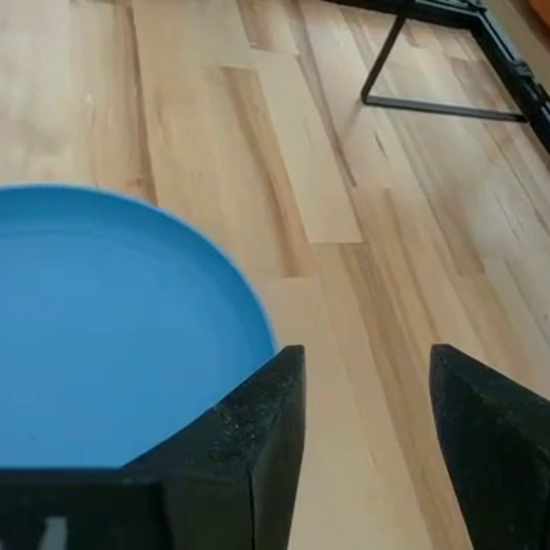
Operator: Ignoring left-right and up-down, how far ahead of the fingers along the gripper's pointing direction is the blue plate near (26, 320) in millimetres? Roughly is fine. Answer in JSON.
Robot: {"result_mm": 120}
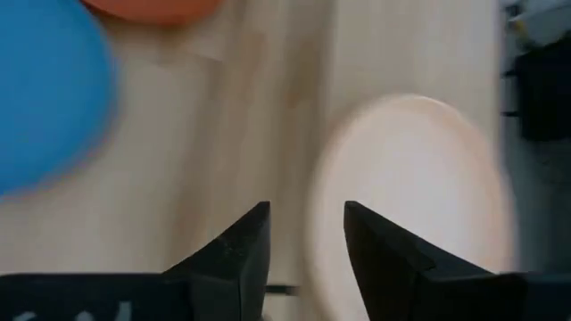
Operator: Ignoring left-right and up-down, how far ahead of the fingers along the gripper's pointing direction is the plate near (419, 205) in millimetres? Roughly is fine. Answer in JSON.
Robot: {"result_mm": 99}
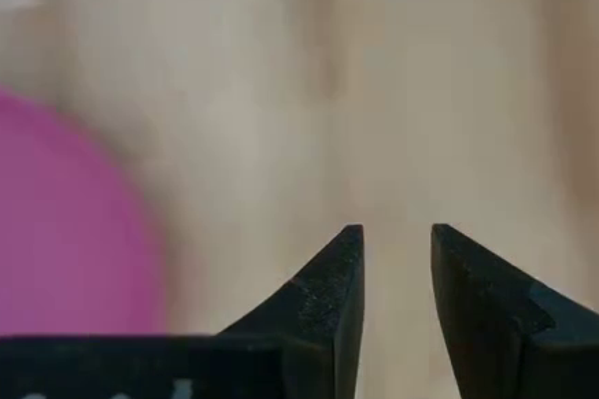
Operator: Ignoring left-right and up-down, how far ahead of the fingers along the gripper's pointing direction is the pink plate near (19, 231) in millimetres? Roughly is fine. Answer in JSON.
Robot: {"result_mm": 76}
